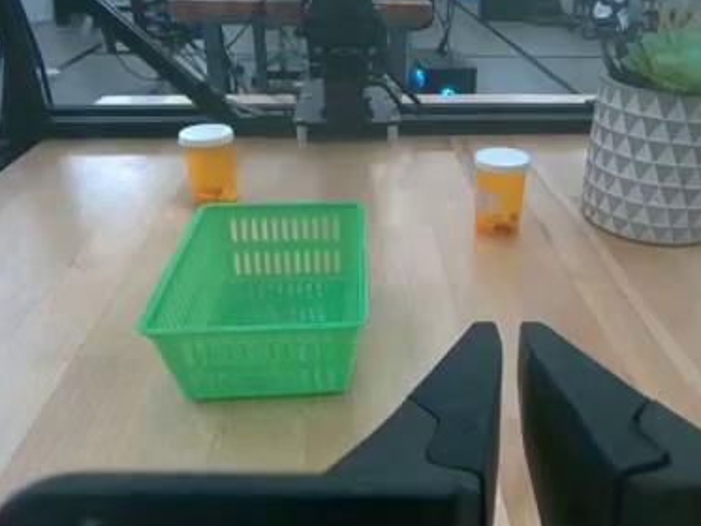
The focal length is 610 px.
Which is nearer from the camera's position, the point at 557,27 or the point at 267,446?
the point at 267,446

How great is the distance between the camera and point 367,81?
0.73 metres

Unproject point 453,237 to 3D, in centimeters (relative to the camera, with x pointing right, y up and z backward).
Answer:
(8.9, 2.2, -51.0)

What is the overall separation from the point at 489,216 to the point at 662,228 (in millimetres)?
144

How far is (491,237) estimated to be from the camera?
19.96 inches

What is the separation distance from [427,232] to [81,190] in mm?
334

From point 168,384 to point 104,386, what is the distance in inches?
1.38

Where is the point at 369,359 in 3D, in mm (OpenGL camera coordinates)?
(13, -59, -374)

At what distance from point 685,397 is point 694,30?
0.29 m

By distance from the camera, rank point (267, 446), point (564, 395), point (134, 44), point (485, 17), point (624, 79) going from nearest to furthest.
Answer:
point (564, 395), point (267, 446), point (624, 79), point (134, 44), point (485, 17)

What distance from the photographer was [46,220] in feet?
1.86

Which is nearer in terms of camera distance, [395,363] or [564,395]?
[564,395]

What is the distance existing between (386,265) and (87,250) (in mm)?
235

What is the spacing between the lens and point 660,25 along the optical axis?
0.46 metres

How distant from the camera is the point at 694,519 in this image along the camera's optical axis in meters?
0.04

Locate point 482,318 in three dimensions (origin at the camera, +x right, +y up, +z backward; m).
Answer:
(0.090, -0.037, -0.404)

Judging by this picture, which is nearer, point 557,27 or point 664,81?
point 664,81

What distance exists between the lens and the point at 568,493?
73 mm

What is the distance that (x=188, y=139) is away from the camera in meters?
0.55

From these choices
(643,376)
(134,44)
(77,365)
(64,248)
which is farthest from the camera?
(134,44)

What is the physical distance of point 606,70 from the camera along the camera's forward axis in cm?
48.5

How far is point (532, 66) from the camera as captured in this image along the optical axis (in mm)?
3632

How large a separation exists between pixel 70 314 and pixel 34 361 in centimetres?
4.8
